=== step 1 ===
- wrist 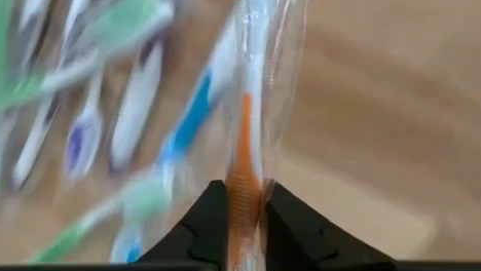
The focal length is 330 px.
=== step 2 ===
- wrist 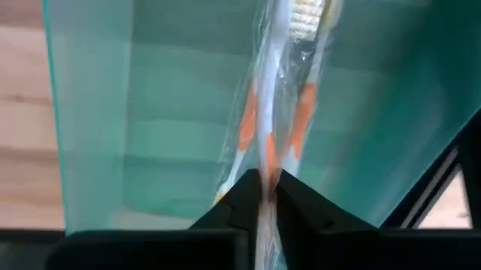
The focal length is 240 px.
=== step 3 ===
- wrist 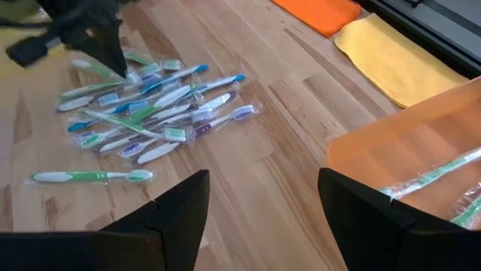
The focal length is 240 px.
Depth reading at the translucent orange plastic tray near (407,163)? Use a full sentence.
In this image, the depth of the translucent orange plastic tray near (407,163) is roughly 11.5 in.
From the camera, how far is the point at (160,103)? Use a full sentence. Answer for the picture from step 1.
The point at (160,103) lies at roughly 6.0 in from the camera.
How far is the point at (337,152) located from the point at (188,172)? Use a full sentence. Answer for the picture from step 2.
The distance from the point at (337,152) to the point at (188,172) is 5.0 in.
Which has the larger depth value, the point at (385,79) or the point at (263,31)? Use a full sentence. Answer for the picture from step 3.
Comparing how far the point at (385,79) and the point at (263,31) are from the camera, the farther is the point at (263,31).
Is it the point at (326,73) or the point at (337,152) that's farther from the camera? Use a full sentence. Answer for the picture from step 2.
Looking at the point at (326,73) and the point at (337,152), the one further back is the point at (337,152).
